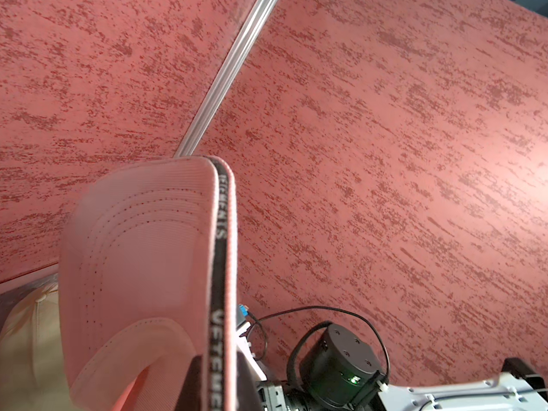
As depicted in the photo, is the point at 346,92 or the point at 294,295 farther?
the point at 294,295

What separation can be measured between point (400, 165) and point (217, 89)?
0.49 m

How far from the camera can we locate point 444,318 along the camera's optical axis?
2.514ft

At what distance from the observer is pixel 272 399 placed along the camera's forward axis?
0.26m

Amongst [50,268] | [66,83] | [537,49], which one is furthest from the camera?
[537,49]

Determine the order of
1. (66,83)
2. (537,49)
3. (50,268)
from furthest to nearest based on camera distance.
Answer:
(537,49) → (50,268) → (66,83)

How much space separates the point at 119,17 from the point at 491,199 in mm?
795

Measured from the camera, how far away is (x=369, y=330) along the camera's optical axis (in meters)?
0.79

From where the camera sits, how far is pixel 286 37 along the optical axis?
75.8 cm

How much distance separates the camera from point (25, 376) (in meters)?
0.34

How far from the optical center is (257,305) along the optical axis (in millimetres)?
843

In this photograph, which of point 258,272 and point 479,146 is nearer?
point 479,146

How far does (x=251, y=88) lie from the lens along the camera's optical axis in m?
0.79

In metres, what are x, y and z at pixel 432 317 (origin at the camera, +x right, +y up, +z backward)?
(0.357, -0.244, -0.771)

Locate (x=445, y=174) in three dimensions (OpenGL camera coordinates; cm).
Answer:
(36.9, 6.6, -73.5)

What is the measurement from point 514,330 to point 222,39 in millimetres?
889

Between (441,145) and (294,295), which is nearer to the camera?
(441,145)

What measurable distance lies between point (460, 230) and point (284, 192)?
0.39 meters

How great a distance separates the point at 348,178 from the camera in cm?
76.9

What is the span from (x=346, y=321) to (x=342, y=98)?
52.3 centimetres

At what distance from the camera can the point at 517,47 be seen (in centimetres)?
69.1

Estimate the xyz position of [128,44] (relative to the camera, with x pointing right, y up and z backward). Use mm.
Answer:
(-236, 245, -434)

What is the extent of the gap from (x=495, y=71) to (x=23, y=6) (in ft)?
2.75
